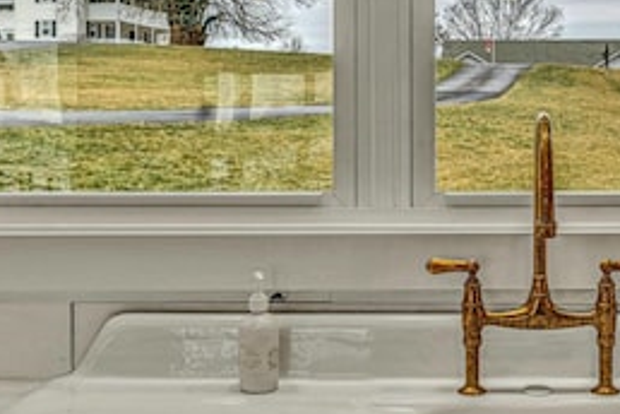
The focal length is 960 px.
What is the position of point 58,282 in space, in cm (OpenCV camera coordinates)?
(-39, 12, 163)

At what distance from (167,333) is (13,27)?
0.59 m

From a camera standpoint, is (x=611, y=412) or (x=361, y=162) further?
(x=361, y=162)

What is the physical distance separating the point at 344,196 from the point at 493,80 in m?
0.32

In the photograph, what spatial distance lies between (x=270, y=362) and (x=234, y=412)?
0.09 m

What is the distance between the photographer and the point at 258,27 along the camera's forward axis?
5.40ft

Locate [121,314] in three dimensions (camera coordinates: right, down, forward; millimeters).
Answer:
(-294, 168, 1620)

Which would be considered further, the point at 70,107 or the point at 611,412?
the point at 70,107

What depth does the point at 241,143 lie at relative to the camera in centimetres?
167

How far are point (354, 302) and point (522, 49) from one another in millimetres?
504

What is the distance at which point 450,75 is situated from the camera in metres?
1.60

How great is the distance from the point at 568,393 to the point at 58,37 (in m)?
1.03

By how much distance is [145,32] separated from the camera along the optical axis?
1677 millimetres

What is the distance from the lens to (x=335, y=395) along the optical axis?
1.46m

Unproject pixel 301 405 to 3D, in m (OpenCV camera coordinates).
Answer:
(-0.01, 0.28, 1.43)

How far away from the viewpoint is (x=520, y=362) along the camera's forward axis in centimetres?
147

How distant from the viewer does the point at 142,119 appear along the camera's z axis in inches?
66.9

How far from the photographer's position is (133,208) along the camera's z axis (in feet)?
5.57

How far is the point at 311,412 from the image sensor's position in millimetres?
1393

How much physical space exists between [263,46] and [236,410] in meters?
0.60
